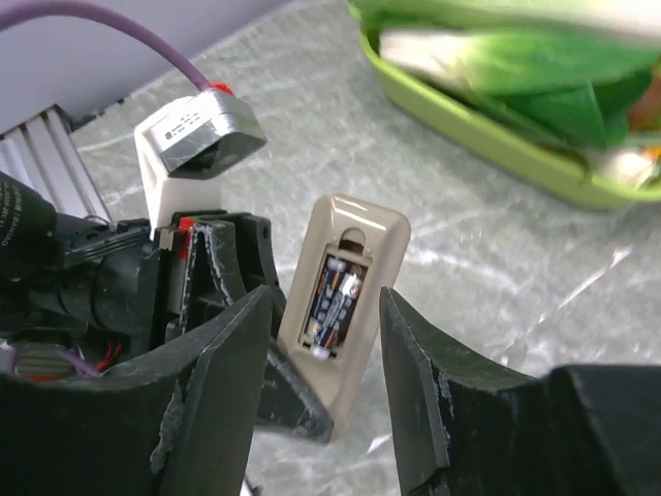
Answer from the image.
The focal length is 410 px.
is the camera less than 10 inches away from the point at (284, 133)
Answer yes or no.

No.

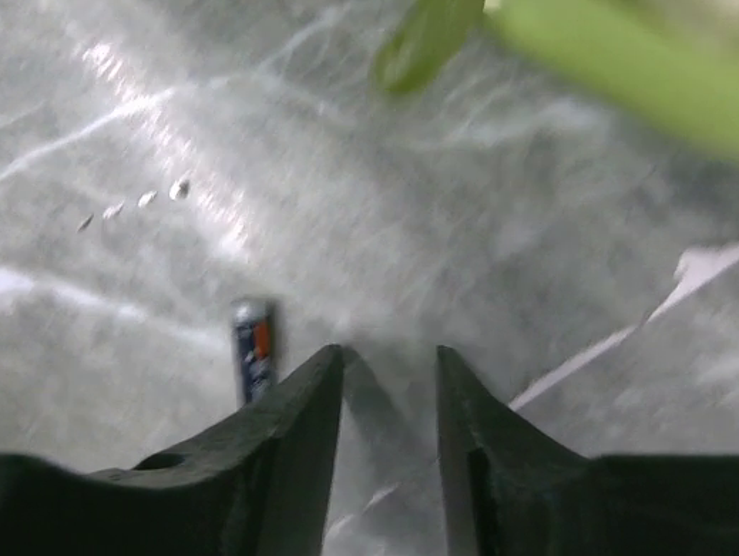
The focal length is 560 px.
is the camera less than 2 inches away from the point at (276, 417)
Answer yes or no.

No.

